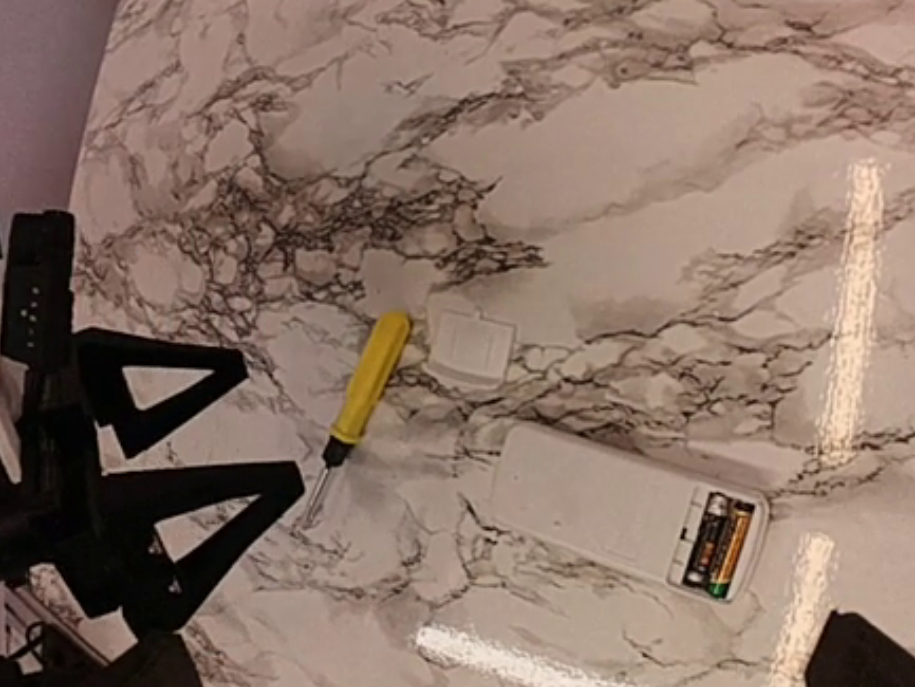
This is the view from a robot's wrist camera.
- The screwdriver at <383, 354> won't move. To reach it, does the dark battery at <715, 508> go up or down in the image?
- up
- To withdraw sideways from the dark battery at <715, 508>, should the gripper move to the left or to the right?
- left
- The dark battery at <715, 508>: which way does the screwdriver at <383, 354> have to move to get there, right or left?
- right
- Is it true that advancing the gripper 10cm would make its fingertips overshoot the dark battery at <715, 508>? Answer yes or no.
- no
